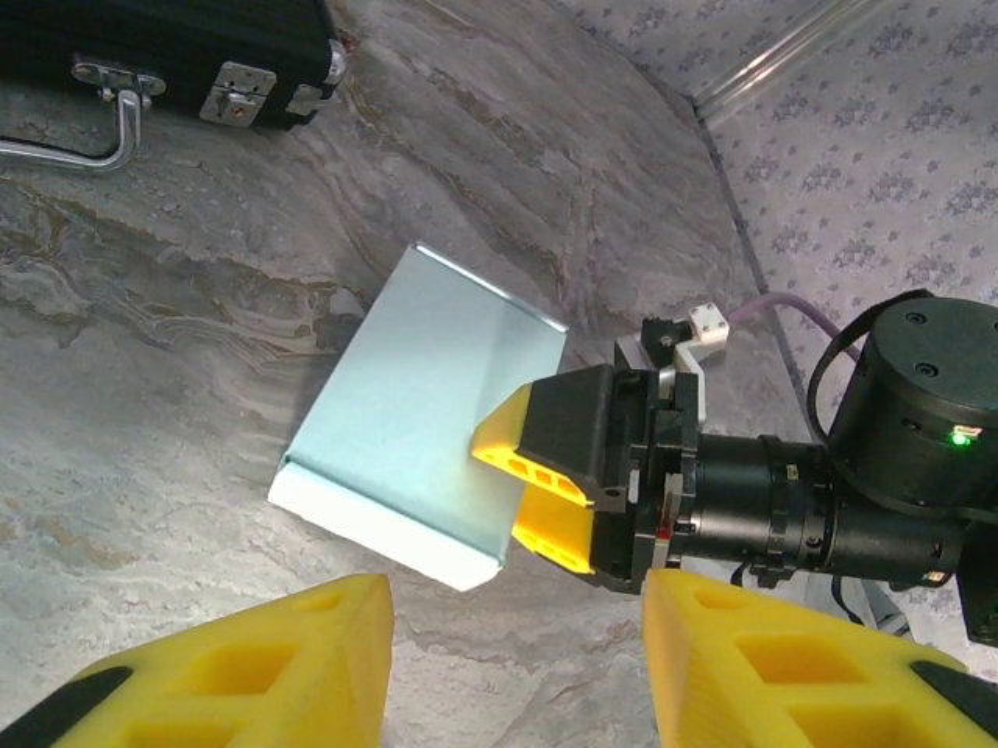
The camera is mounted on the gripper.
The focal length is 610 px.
(1) What's the remaining forward stroke to the black case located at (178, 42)?
[A] 46.4 cm
[B] 23.0 cm
Solution: [B]
(2) Give the horizontal offset in the image from the fingertips to the black case.
[A] 14.7 cm left
[B] 14.7 cm right
Solution: [A]
(3) Is moving up or moving down in the wrist cam view what aims the gripper at the black case?
[A] down
[B] up
Solution: [B]
